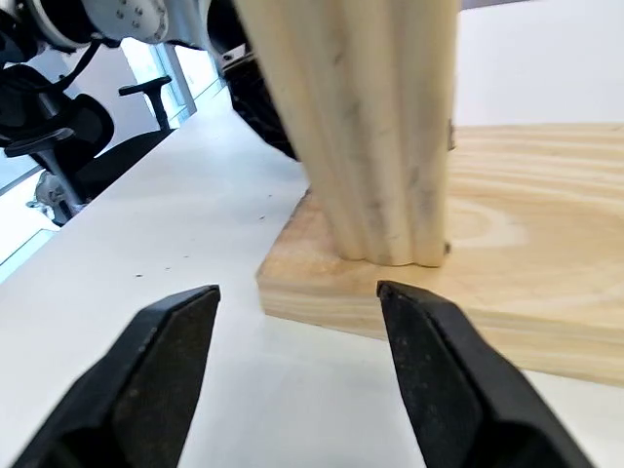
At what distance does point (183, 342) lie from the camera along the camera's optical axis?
75 mm

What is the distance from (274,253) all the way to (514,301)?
0.10m

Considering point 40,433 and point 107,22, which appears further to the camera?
point 107,22

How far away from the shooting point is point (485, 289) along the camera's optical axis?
10.6cm

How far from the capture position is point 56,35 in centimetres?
22.9

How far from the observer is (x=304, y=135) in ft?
0.31

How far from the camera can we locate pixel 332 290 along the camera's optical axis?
12.0 cm

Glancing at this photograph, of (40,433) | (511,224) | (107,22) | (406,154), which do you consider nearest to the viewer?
(40,433)

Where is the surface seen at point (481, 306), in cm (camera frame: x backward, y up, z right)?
(-10.1, -1.6, 5.9)

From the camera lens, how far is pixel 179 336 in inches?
2.90

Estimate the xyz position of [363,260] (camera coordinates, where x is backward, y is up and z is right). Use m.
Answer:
(-0.129, 0.000, 0.025)

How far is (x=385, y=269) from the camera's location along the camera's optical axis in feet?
0.41

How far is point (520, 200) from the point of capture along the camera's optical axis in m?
0.14

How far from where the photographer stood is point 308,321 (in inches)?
5.08

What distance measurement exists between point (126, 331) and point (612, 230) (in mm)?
170

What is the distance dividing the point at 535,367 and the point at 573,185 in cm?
9.2

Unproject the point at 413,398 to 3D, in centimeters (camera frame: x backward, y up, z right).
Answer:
(-7.5, -3.5, 2.7)

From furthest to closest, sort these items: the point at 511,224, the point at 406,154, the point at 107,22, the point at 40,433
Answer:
the point at 107,22 → the point at 511,224 → the point at 406,154 → the point at 40,433

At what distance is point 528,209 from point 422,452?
0.12 meters

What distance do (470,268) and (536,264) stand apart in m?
0.02

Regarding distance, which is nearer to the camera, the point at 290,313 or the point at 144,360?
the point at 144,360

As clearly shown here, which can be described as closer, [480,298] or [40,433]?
[40,433]

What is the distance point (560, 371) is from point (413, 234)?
0.07m
